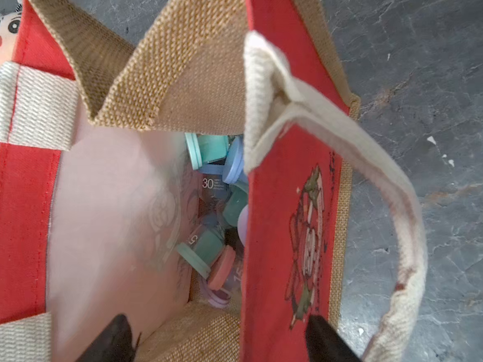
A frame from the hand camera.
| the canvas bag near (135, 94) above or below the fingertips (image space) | above |
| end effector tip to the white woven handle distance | 72 mm |
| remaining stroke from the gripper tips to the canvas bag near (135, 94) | 52 mm |
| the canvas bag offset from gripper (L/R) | 37 mm left |
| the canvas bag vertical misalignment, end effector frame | 62 mm up |
